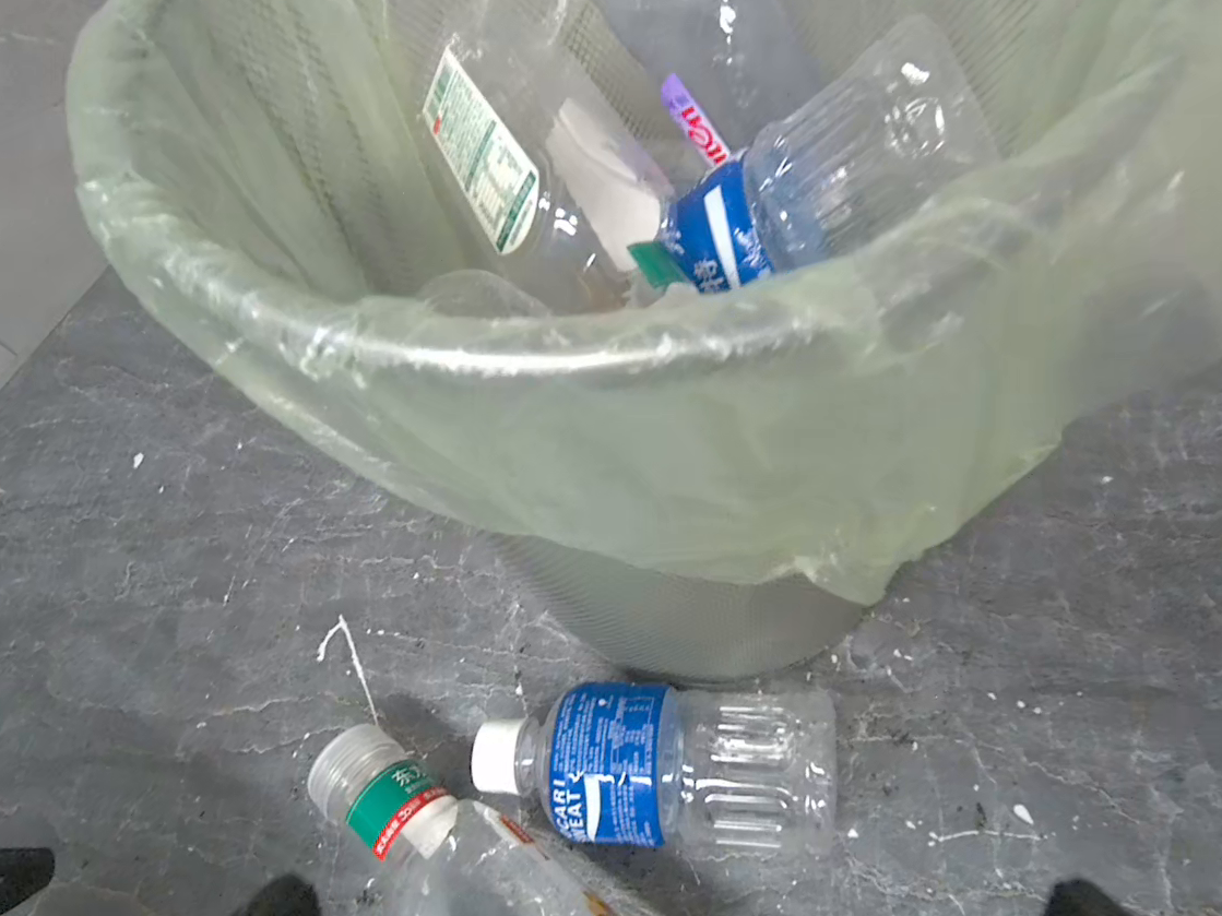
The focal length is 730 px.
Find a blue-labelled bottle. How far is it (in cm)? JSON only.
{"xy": [647, 765], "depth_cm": 30.0}
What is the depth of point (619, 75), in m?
0.320
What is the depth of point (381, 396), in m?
0.123
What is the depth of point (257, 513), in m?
0.457
